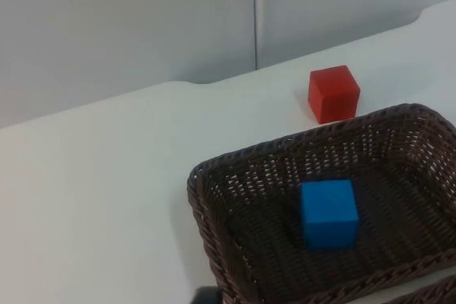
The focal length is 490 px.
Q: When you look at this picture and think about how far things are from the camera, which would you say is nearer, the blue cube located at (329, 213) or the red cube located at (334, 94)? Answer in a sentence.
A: Comparing how far the blue cube located at (329, 213) and the red cube located at (334, 94) are from the camera, the nearer is the blue cube.
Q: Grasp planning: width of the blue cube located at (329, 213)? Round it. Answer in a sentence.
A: Measured across, the blue cube located at (329, 213) comes to 2 inches.
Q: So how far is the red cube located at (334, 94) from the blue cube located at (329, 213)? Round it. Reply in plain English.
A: Straight-line distance, the red cube located at (334, 94) to the blue cube located at (329, 213): 8 inches.
